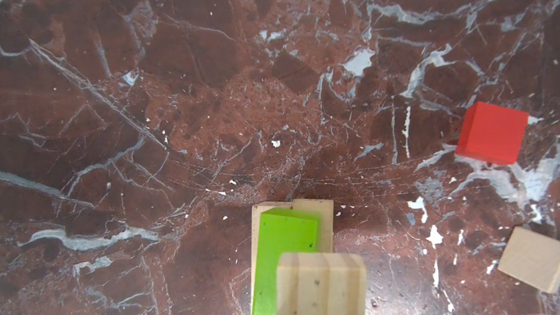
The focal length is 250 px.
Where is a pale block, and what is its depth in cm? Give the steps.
Position in the image: (537, 257)
Edges: (525, 282), (546, 236)
Apparent size = sqrt((546 - 525)**2 + (282 - 236)**2) = 51 px
Physical size ~ 3.0 cm
Depth = focal length * physical size / apparent size = 250 * 3.0 / 51 = 14.7 cm
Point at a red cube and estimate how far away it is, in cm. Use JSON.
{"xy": [494, 125], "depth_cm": 15.4}
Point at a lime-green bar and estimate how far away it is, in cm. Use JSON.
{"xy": [289, 229], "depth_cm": 12.6}
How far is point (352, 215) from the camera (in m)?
0.181
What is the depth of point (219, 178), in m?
0.191
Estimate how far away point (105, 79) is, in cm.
19.7
